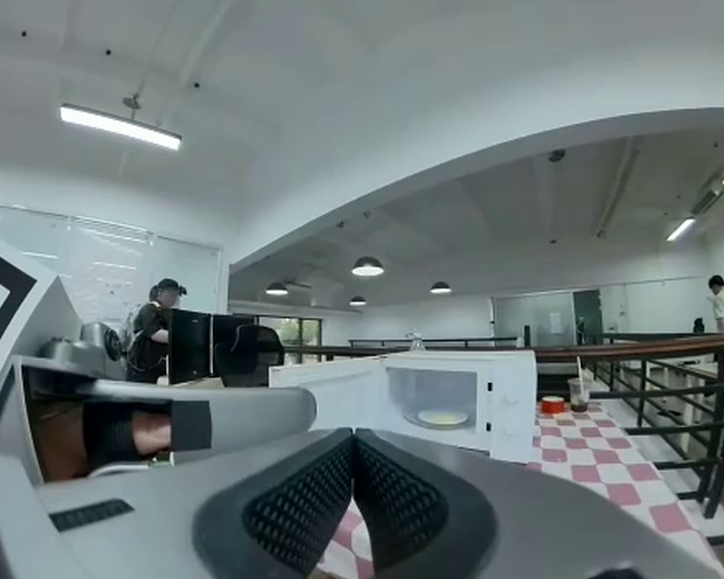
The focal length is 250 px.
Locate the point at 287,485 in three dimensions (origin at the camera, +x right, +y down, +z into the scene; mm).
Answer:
(-23, 59, 60)

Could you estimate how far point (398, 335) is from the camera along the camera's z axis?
20.440 ft

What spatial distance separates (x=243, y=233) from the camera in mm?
3339

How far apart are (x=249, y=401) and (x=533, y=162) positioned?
375.9 centimetres

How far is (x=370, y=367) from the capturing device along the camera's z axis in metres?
0.687

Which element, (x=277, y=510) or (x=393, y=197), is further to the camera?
(x=393, y=197)

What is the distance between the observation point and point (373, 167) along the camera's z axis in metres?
1.870

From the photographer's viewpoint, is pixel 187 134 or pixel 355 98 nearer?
pixel 355 98

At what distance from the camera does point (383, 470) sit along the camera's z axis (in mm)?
77

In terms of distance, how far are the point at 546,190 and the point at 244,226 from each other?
4.379m

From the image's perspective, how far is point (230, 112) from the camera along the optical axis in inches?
97.93

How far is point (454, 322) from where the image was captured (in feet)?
18.247

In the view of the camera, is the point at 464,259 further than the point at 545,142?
Yes

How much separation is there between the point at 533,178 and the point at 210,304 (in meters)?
4.776

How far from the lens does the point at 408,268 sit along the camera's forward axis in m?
6.008

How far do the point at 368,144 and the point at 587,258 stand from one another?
15.923 ft

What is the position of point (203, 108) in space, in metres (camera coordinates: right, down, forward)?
(-1.828, -2.173, 2.310)

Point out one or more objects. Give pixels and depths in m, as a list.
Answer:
- plate (442, 418): 0.662 m
